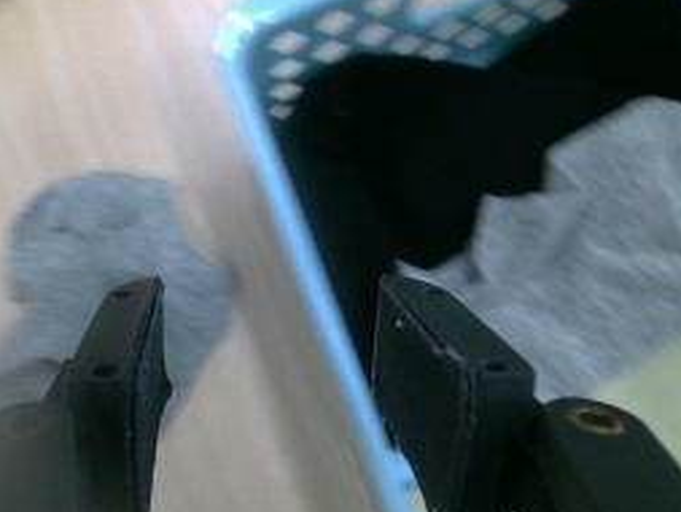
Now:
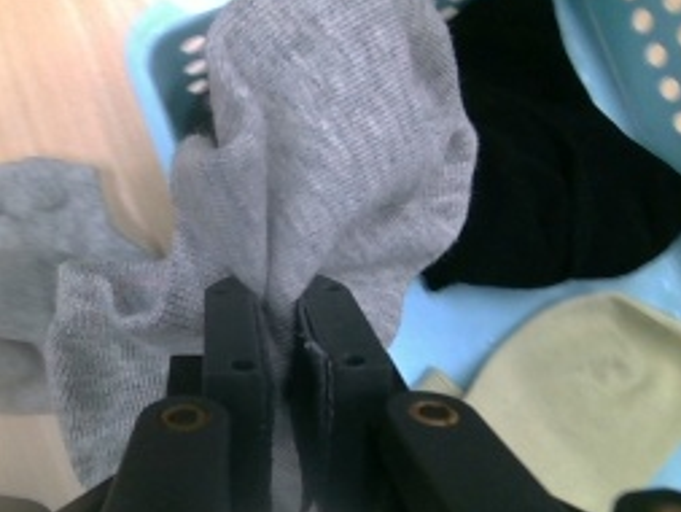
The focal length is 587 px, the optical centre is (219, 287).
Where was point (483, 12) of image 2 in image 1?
[595, 5]
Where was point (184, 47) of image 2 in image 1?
[272, 44]
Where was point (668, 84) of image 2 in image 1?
out of view
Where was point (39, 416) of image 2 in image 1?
hidden
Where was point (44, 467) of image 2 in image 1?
hidden
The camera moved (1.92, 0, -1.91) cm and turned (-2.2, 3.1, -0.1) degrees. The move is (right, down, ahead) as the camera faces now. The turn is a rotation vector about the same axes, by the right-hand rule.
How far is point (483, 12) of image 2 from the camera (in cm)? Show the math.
In image 1: (595, 5)
Lens distortion: small
Corrected for the turn = (595, 5) rotated by (2.2, -3.1, 0.1) degrees = (559, -13)
Shift in x = 559 - 483 = 76 px
Pixels from centre = 559 - 219 = 340 px
Depth = (focal length * move right - pixels from centre * move ahead) / shift = (587 * 1.92 - 340 * (-1.91)) / 76 = (1127.04 - (-649.4)) / 76 = 1776.44 / 76 = 23.4 cm
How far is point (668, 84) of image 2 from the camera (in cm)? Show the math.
In image 1: out of view, so can't triangulate
Depth ~ 23.4 cm
